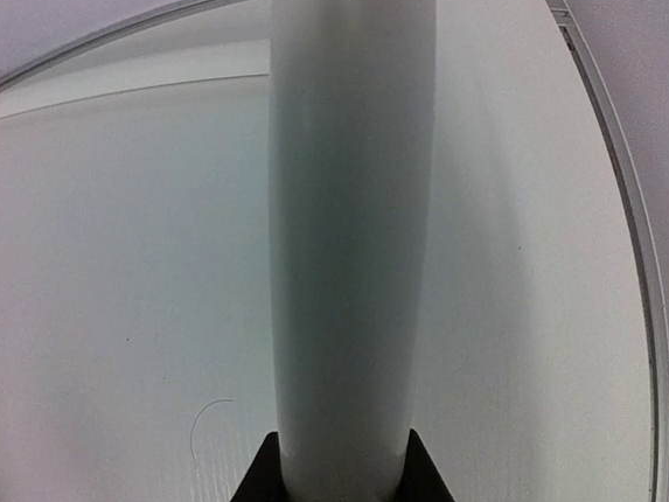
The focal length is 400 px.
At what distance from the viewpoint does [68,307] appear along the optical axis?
9.33 inches

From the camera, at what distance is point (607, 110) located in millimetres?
215

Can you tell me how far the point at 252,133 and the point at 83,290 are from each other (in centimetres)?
15.7

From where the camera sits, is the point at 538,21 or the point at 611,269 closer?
the point at 611,269

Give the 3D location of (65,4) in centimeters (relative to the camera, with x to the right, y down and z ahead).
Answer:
(-26.2, -23.7, 27.8)

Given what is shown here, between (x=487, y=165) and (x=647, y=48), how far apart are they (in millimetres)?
138

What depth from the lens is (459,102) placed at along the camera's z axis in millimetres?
229

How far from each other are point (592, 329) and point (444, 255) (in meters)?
0.10

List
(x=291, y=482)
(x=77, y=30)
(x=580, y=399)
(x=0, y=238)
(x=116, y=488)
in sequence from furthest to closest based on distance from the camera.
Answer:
(x=77, y=30) > (x=0, y=238) > (x=116, y=488) > (x=580, y=399) > (x=291, y=482)

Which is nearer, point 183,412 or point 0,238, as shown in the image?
point 183,412

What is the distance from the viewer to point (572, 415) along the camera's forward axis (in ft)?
0.58

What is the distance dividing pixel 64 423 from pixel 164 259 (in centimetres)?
14.1

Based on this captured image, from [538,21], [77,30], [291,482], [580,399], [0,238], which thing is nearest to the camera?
[291,482]

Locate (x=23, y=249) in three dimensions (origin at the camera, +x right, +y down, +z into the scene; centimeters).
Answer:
(-24.8, 0.0, 25.6)

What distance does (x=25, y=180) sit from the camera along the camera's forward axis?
0.27 meters

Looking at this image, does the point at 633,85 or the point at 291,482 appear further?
the point at 633,85

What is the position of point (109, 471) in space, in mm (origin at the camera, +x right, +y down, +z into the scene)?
(-146, 143, 206)

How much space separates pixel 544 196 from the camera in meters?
0.21

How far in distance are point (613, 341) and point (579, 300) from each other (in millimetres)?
32

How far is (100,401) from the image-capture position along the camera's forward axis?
21.8 centimetres

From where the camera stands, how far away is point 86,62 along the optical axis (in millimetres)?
296

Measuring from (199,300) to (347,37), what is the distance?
0.20 meters

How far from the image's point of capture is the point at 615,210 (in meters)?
0.20
